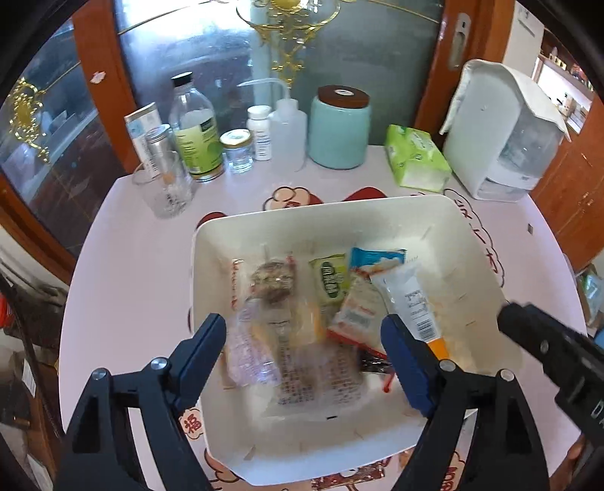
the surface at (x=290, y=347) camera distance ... 20.3 cm
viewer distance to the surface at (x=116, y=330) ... 24.0 cm
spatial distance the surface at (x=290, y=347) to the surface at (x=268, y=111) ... 35.4 cm
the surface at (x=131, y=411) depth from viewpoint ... 18.5 cm
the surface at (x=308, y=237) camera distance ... 27.5 cm
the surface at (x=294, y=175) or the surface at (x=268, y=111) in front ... the surface at (x=268, y=111)
